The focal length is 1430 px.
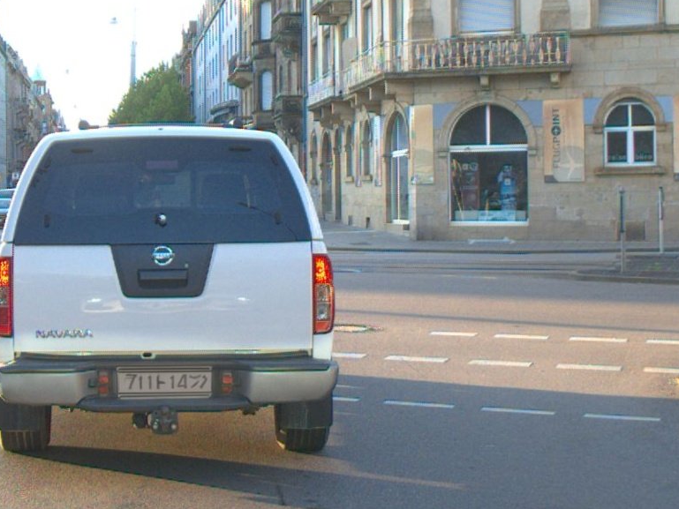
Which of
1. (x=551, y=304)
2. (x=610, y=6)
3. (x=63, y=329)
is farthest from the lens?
(x=610, y=6)

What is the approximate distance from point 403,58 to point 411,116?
5.75 feet

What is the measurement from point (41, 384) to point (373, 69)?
37.5 metres

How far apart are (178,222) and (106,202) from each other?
0.67 meters

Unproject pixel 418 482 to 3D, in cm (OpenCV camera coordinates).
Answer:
(38, 106, 714)

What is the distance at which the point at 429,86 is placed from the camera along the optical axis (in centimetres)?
4209

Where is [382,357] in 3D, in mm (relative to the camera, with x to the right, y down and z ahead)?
(349, 819, 12087)

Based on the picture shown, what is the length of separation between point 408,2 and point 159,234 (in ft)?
122

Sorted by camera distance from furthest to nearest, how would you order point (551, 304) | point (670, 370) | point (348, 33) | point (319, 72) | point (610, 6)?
1. point (319, 72)
2. point (348, 33)
3. point (610, 6)
4. point (551, 304)
5. point (670, 370)

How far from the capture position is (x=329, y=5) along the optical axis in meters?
53.7

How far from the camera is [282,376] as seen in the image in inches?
271

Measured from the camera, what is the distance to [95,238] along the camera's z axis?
6.90 meters

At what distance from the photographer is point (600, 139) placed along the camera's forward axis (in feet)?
134

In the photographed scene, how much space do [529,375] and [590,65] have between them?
101ft

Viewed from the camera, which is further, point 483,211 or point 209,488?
point 483,211

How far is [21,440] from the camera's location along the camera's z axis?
24.9ft

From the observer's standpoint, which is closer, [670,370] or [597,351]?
[670,370]

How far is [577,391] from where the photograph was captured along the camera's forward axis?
10.5m

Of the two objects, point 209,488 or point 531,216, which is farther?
point 531,216

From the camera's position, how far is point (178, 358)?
6.90 m

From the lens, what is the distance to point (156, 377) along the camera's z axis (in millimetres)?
6876

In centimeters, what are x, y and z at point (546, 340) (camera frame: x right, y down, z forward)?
(186, 73, 1338)

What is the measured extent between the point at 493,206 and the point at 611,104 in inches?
169
